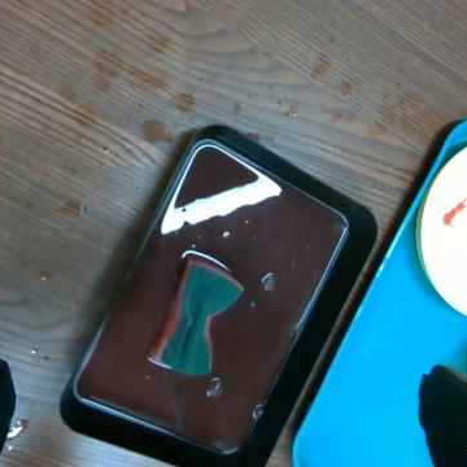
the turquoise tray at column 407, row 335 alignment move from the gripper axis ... right by 19.6 centimeters / down by 21.3 centimeters
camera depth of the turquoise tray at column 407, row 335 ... 43.4 centimeters
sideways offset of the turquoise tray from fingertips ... right by 19.6 centimeters
